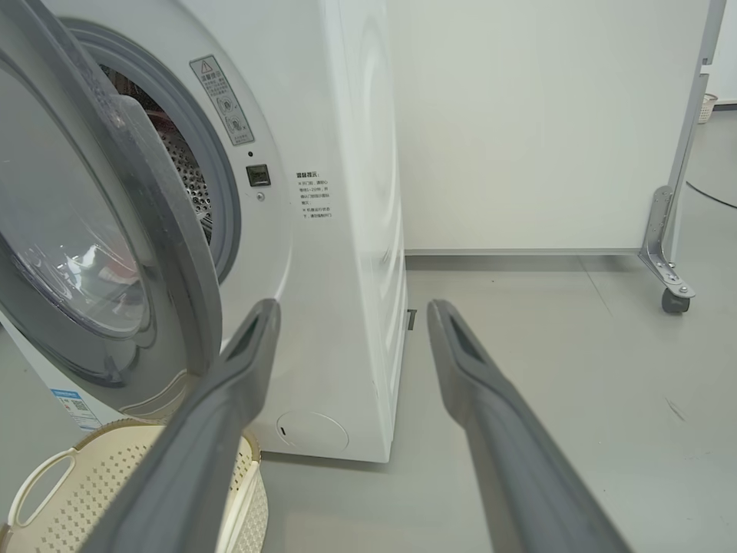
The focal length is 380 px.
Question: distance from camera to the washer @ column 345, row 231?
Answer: approximately 36.5 centimeters

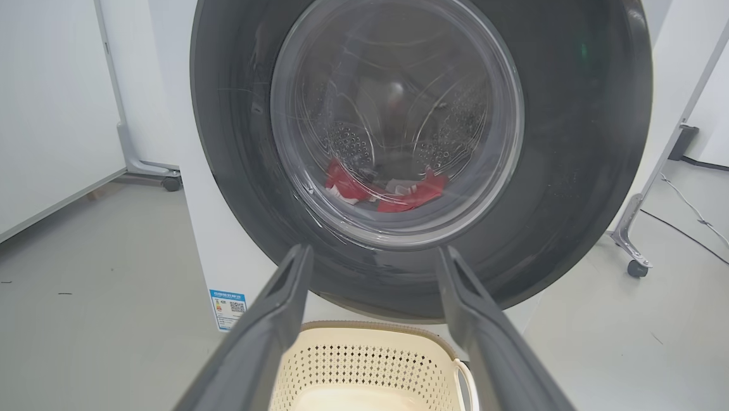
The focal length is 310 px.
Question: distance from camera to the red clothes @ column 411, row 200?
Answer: approximately 47.0 centimeters

